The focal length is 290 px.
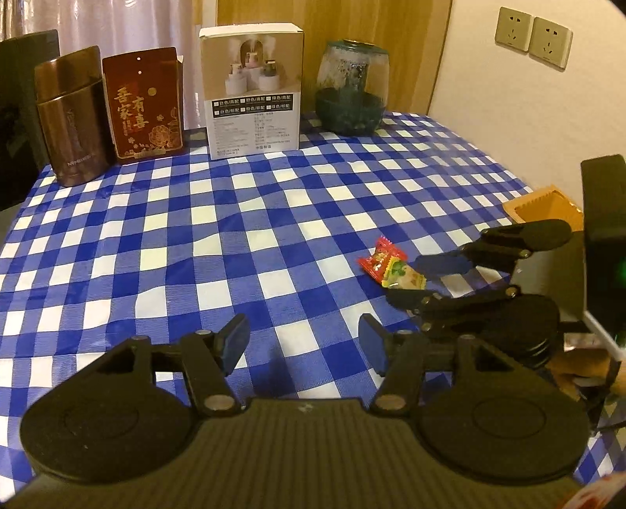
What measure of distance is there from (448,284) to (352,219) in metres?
0.12

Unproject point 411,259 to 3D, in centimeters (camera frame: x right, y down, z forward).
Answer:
(10.8, 1.3, 28.0)

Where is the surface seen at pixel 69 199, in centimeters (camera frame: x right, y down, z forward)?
(-32.8, -6.7, 30.5)

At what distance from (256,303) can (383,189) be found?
0.23 m

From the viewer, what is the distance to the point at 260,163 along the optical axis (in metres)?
0.39

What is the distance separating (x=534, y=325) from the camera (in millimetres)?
117

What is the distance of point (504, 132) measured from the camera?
1.500ft

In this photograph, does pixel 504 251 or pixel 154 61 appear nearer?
pixel 504 251

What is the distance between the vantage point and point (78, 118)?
0.28 meters

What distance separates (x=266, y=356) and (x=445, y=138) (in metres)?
0.56

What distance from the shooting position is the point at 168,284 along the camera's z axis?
234mm

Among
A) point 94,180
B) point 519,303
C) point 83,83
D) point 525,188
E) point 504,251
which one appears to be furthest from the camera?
point 525,188

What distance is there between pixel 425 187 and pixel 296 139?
199 millimetres

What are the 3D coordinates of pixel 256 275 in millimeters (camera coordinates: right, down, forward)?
(-42, 25, 254)

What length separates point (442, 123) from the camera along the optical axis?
61.2 centimetres

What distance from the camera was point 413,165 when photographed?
42.8 cm

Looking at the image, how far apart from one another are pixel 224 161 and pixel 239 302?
0.23m

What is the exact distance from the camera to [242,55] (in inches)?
11.86

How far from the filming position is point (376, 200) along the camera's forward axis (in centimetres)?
34.8

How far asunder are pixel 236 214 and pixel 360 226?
0.442 ft

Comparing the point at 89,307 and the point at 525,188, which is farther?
the point at 525,188

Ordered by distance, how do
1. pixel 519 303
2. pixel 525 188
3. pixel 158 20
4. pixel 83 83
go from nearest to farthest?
pixel 519 303 < pixel 83 83 < pixel 525 188 < pixel 158 20

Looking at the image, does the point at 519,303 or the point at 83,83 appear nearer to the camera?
the point at 519,303
